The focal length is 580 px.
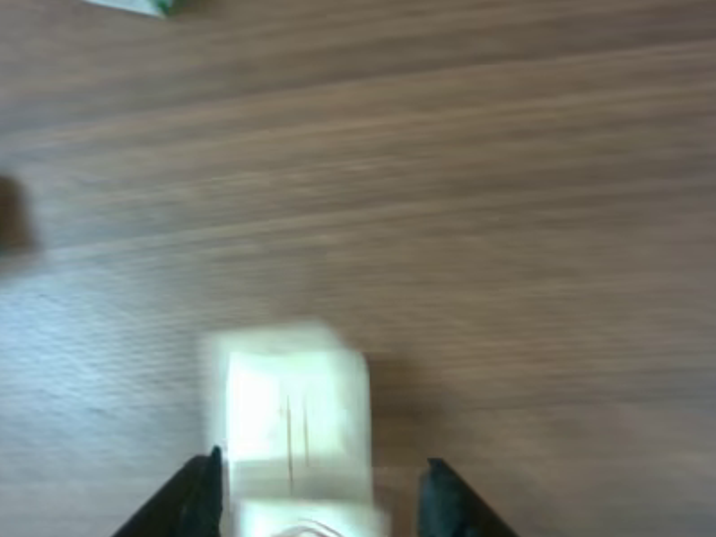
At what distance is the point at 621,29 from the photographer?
0.585 ft

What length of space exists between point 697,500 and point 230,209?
0.482 ft

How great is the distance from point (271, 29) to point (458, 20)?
0.059 meters

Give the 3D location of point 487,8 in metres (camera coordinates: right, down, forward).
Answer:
(0.040, -0.081, 0.184)

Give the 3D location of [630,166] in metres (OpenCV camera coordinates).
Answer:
(0.077, -0.029, 0.169)

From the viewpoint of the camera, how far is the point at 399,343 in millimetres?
163

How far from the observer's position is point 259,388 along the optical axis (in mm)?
116

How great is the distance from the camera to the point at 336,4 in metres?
0.188

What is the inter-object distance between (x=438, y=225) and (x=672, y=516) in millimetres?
94

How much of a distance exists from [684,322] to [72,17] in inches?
8.46

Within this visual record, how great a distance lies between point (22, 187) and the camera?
0.600ft

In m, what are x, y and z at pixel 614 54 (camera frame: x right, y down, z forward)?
(0.075, -0.063, 0.177)

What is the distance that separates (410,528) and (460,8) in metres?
0.154

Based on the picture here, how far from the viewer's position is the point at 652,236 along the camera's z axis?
0.164 metres

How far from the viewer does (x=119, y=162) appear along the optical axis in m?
0.182

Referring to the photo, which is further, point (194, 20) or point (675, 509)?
point (194, 20)

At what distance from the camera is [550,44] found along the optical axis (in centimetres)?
17.9

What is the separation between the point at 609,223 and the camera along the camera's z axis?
0.166 m

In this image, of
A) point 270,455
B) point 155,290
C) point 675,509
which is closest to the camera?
point 270,455

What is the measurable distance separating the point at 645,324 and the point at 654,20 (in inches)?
3.59

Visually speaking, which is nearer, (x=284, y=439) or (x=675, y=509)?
(x=284, y=439)

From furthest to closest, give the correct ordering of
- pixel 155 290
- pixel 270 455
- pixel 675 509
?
pixel 155 290 → pixel 675 509 → pixel 270 455

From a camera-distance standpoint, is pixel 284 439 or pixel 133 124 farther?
pixel 133 124
